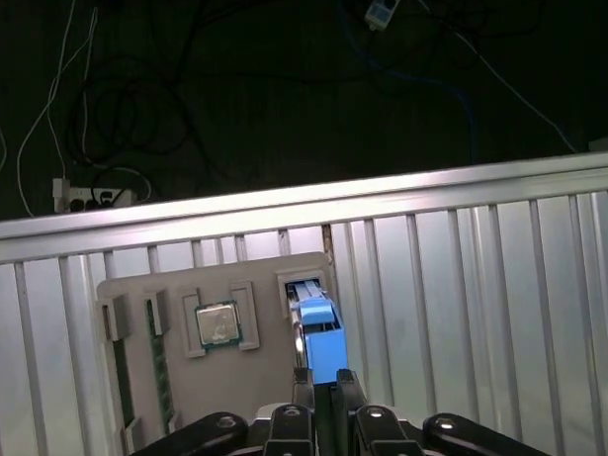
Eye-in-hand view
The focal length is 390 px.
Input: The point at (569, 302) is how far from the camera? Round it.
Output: Approximately 37 centimeters.
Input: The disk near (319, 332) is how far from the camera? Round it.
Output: Approximately 20 centimeters.
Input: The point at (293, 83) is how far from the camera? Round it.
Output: Approximately 119 centimeters.
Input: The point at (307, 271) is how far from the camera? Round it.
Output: Approximately 34 centimeters.
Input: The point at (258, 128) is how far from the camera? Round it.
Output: Approximately 118 centimeters.
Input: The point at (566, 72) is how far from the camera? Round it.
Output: Approximately 125 centimeters.
